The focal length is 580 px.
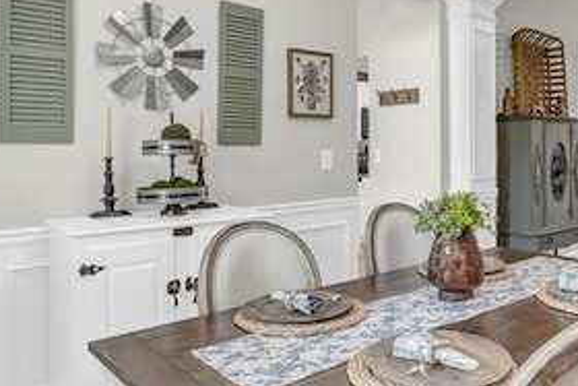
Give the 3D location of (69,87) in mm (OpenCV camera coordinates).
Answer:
(-888, -451, 2599)

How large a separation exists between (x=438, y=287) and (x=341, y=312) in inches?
13.8

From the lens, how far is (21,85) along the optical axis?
2.50m

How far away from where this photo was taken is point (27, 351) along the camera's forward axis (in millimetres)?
2606

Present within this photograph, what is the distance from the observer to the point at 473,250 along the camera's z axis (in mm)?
1777

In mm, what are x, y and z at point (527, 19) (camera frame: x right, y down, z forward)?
(2201, -1598, 4898)

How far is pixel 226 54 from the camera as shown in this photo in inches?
118

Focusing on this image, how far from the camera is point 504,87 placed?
4.75 m

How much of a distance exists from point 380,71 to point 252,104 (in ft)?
5.48

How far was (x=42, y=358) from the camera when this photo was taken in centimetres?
264

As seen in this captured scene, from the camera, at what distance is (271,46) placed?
318 centimetres

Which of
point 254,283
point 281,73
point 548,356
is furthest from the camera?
point 281,73

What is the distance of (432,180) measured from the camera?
4.02 meters

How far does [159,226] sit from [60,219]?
436 millimetres

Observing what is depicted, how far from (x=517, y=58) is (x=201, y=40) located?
3099mm

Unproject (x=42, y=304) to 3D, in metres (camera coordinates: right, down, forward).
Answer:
(-0.97, 0.44, 2.62)

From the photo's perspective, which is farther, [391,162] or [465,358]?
[391,162]

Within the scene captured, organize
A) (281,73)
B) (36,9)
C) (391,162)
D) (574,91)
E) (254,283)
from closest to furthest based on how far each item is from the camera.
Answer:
(254,283) → (36,9) → (281,73) → (391,162) → (574,91)

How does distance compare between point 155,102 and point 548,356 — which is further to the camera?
point 155,102

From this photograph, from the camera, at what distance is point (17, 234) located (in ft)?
8.32

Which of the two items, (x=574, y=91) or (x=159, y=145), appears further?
(x=574, y=91)

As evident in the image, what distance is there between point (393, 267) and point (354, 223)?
1129mm

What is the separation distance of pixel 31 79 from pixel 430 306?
1.83m
